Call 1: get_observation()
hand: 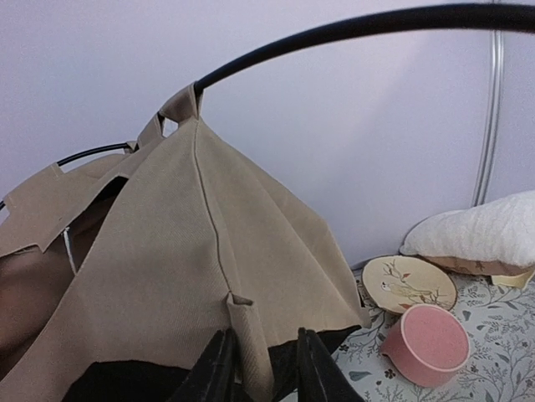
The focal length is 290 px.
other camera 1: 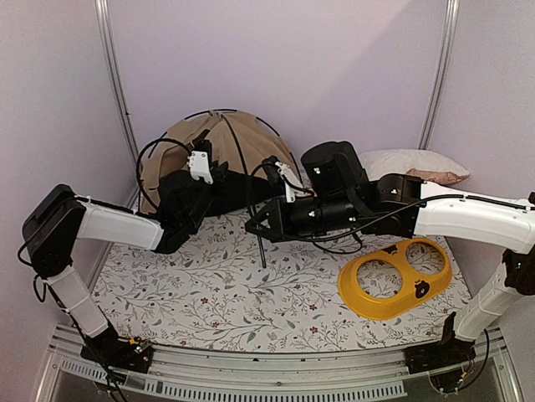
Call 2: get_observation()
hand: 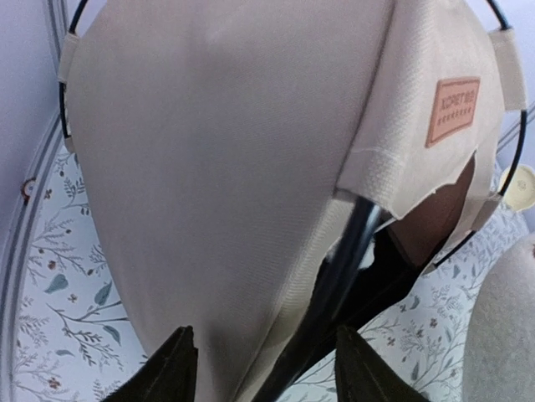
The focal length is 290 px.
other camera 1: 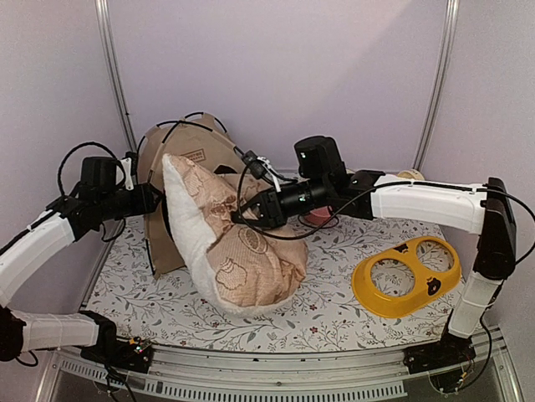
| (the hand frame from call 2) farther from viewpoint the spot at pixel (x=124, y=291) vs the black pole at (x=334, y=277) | The spot at pixel (x=124, y=291). |
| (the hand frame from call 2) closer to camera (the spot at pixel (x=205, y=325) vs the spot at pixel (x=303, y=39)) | The spot at pixel (x=303, y=39). |
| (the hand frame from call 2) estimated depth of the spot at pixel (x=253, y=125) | 93 millimeters. |
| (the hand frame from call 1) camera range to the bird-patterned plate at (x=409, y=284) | 494 millimeters. |
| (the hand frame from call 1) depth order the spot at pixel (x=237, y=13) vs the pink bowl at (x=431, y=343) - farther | The spot at pixel (x=237, y=13). |
